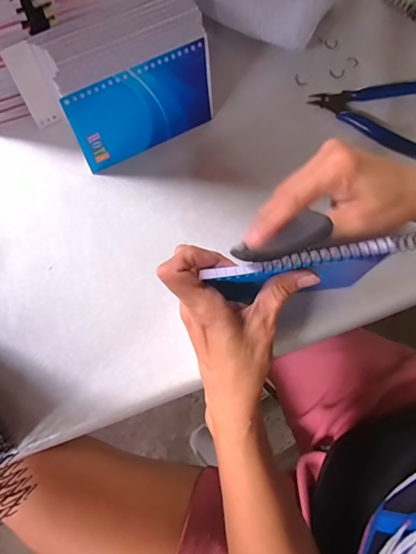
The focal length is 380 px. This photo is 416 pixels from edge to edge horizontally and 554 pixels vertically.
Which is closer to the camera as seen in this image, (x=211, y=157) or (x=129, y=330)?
(x=129, y=330)

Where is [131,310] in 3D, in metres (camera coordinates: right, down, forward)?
(-0.066, 0.028, 0.320)

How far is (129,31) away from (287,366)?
420mm

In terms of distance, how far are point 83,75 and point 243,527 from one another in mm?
353

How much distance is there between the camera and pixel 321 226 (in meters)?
0.226

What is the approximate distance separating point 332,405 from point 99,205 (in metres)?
0.346

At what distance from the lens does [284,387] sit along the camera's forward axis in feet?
1.716

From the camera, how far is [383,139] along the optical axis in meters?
0.378

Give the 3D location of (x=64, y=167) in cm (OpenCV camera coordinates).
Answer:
(-13.9, -10.6, 35.9)

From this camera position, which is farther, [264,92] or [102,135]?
[264,92]

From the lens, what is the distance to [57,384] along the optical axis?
0.971ft

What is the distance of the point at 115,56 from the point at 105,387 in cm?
26.7

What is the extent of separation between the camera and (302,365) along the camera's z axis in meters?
0.498

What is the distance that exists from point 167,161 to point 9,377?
0.237 meters

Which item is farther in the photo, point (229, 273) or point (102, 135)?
point (102, 135)

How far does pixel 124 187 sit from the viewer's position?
1.161 ft

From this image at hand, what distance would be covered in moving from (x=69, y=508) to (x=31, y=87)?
1.195ft

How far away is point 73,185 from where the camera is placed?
1.158ft

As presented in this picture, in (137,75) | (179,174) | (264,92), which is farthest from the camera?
(264,92)

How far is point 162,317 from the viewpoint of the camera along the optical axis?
318mm

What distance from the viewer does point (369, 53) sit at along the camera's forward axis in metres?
0.413

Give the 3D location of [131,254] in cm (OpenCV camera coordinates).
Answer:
(-6.9, -2.0, 33.4)

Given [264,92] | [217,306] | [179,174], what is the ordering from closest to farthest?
[217,306], [179,174], [264,92]
